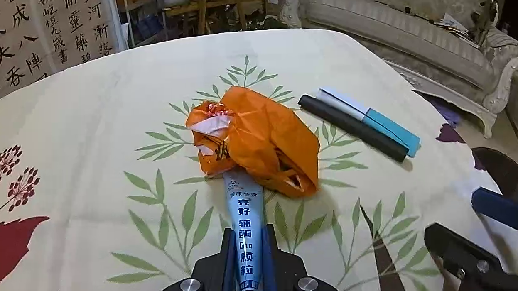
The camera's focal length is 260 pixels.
Operator: If the blue packet at (243, 191) rolls and bumps the black tube, does the black tube get pushed left or right as the camera sees it?
Robot: Right
Operator: Sweeping your gaze from the left side of the picture, which of the black tube or the blue packet at (243, 191) would you notice earlier?
Robot: The blue packet
